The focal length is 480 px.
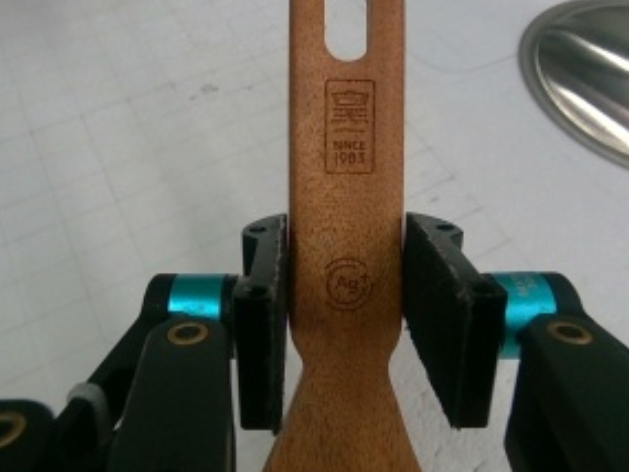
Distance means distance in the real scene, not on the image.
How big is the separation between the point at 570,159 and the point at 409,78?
0.300 feet

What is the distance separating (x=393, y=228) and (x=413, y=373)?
104 mm

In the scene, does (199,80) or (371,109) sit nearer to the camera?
(371,109)

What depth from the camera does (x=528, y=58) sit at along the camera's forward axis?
0.897 feet

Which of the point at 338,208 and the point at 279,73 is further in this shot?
the point at 279,73

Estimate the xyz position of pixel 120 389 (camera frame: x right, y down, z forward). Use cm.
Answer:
(-2.8, 2.2, 6.8)

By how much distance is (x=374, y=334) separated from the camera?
9.0 cm

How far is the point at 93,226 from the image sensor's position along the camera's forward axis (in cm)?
20.2

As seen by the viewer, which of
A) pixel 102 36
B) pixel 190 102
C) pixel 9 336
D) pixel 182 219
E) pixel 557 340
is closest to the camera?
pixel 557 340

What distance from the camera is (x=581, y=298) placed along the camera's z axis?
0.20 metres

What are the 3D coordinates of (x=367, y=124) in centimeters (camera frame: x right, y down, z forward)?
(1.0, -2.1, 9.2)

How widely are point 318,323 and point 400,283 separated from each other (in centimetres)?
1.7

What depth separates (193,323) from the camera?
0.227 feet

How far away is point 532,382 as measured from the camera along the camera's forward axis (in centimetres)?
6.5

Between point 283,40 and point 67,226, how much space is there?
0.16 meters

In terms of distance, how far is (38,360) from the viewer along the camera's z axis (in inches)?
6.73

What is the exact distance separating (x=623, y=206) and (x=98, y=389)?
0.24 m

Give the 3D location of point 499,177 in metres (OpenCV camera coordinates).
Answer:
(0.087, -0.028, 0.229)

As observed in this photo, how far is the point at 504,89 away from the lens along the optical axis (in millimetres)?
262

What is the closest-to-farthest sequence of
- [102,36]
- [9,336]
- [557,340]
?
[557,340], [9,336], [102,36]

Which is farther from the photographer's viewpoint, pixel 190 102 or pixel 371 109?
pixel 190 102

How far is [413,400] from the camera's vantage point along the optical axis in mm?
172
